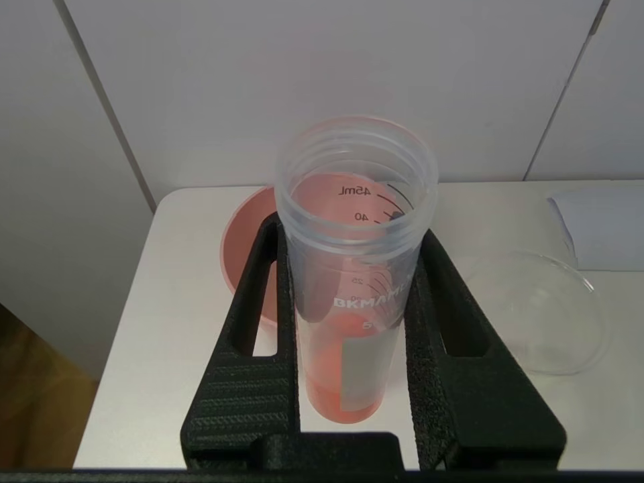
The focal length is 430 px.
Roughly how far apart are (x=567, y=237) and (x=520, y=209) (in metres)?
0.049

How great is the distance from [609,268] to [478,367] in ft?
1.254

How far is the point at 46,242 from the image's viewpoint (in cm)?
49.9

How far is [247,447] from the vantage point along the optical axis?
65 mm

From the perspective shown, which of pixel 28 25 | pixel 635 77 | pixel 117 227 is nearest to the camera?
pixel 28 25

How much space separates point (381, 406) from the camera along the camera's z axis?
32.6cm

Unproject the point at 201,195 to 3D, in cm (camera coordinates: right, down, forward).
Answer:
(-12.9, -4.9, 45.6)

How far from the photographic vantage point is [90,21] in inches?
12.40

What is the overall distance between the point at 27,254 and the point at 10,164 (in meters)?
0.150

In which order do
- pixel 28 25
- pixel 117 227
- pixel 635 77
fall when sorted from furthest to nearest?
pixel 117 227, pixel 635 77, pixel 28 25

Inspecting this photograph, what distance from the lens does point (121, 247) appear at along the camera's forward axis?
0.516 m

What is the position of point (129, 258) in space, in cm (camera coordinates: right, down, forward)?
(-24.2, 2.1, 53.5)

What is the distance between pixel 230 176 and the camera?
1.472 feet

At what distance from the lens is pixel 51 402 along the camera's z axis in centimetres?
104.0

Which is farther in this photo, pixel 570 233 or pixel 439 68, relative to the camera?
pixel 570 233

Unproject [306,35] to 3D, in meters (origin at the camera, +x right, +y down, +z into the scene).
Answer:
(-0.012, -0.161, 0.335)

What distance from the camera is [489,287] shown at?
0.381 meters

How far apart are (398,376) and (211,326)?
0.524 ft

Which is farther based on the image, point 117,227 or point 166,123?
point 117,227

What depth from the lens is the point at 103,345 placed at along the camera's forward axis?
2.315ft

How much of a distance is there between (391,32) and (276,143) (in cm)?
14.4

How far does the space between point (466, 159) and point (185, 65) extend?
281 millimetres
